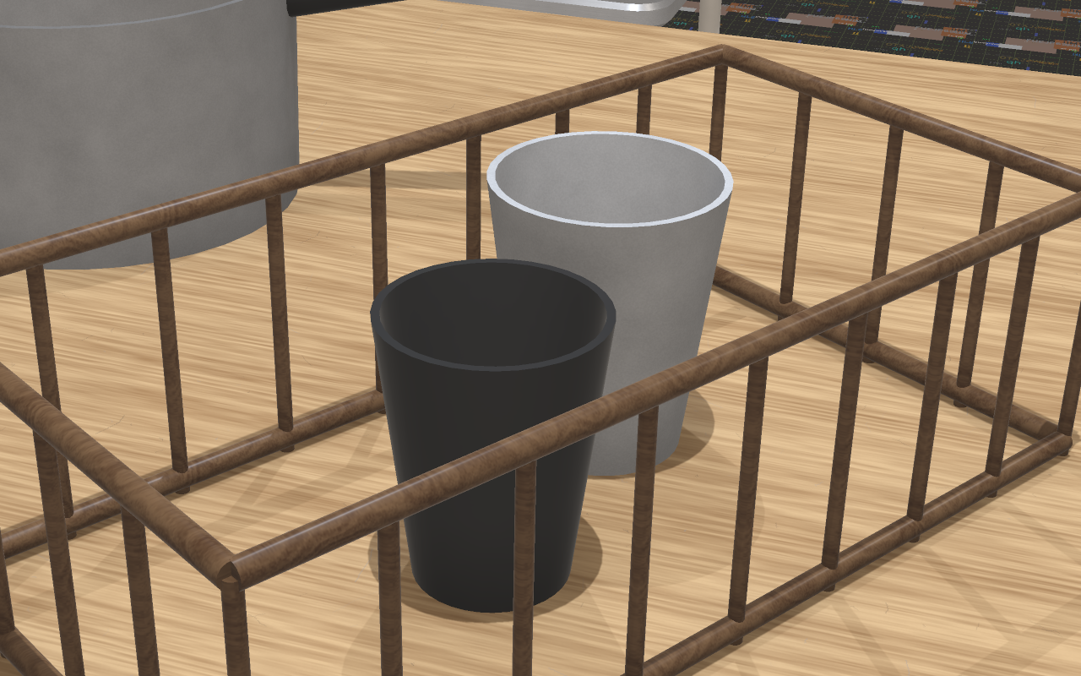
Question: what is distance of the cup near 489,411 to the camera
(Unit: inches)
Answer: Approximately 21.2 inches.

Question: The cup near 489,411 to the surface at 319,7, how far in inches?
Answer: Approximately 14.0 inches.

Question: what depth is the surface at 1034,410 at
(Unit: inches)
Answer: Approximately 28.0 inches.

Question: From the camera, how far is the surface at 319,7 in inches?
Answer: Approximately 32.8 inches.

